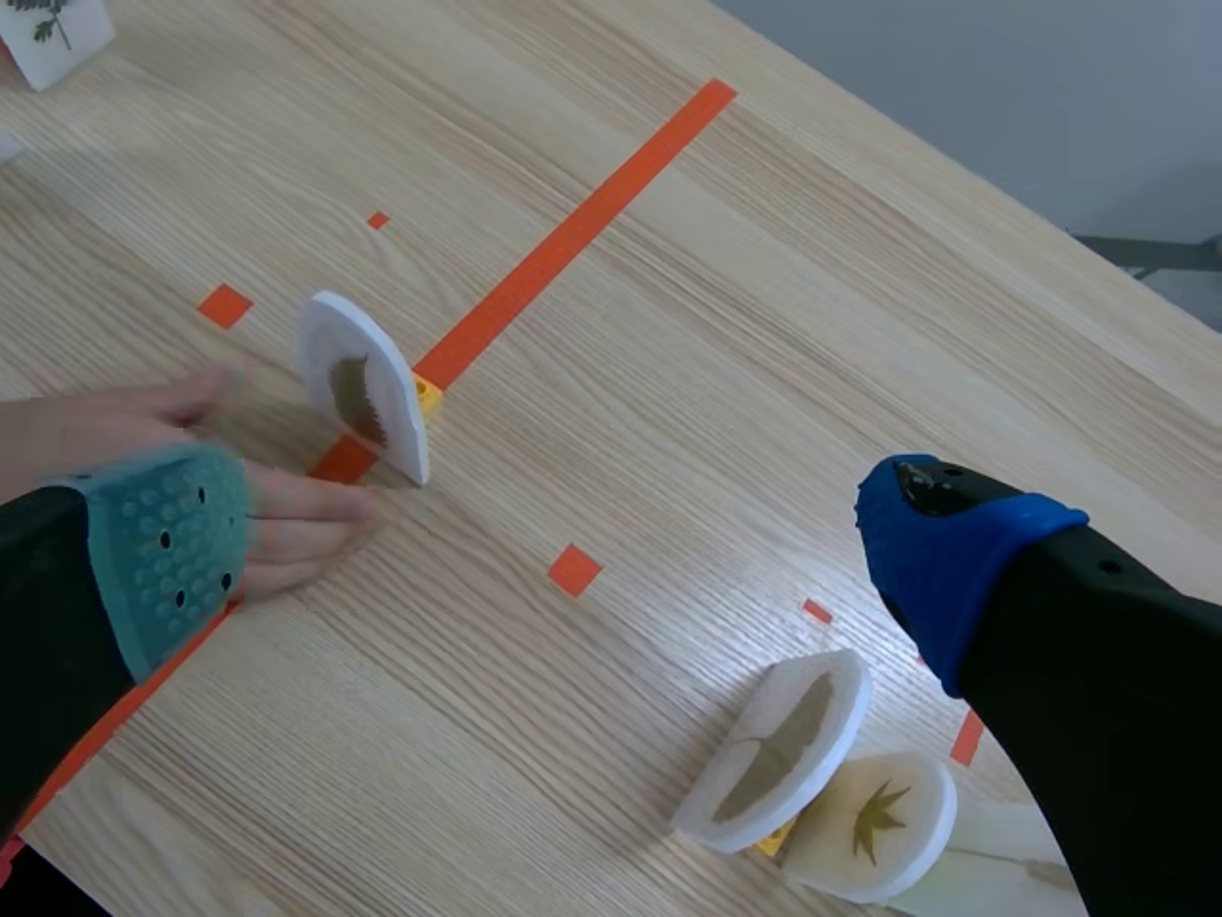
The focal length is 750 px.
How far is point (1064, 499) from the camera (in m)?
0.421
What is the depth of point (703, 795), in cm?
30.6
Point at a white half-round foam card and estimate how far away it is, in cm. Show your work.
Pixel: (358, 377)
Opposite edges: (300, 321), (426, 446)
Size in pixels = sqrt((426 - 300)^2 + (446 - 321)^2) = 177 px
Physical size: about 7.0 cm
Depth = focal length * physical size / size in pixels = 750 * 7.0 / 177 = 29.7 cm
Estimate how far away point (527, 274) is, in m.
0.408
